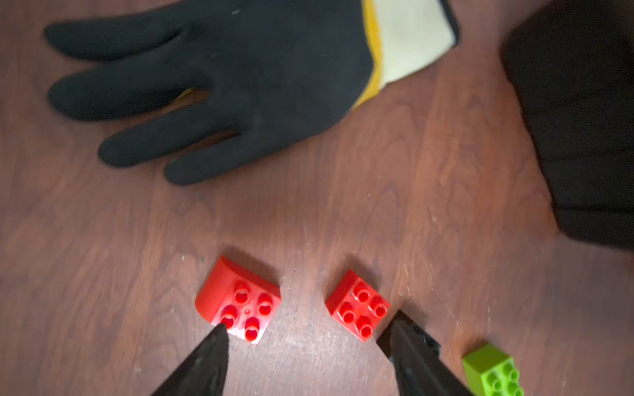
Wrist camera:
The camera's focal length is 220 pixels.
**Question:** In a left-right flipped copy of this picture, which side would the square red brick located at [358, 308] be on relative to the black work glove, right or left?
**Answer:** left

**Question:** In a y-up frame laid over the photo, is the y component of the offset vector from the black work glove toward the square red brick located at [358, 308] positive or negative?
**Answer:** negative

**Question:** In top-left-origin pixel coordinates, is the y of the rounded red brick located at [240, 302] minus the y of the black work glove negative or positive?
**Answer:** positive

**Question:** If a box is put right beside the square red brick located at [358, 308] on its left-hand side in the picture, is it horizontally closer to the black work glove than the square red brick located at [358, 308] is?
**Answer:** yes

